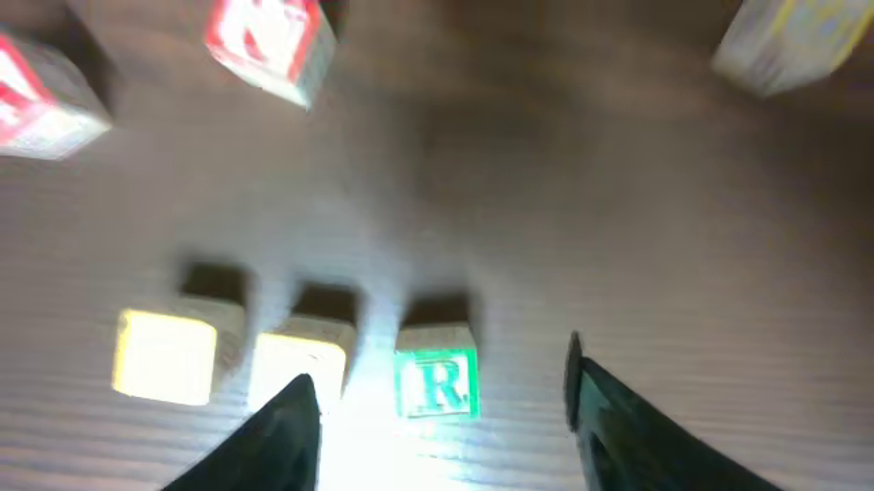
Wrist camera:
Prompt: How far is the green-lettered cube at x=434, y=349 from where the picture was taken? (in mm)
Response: Approximately 159 millimeters.

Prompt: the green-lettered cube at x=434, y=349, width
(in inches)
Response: Approximately 1.2 inches.

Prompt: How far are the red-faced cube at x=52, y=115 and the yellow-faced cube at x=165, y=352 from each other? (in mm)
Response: Approximately 91 millimeters.

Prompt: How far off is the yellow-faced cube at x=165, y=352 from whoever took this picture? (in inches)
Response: Approximately 6.1 inches.

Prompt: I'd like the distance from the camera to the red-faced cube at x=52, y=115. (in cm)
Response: Approximately 15.2 centimeters.

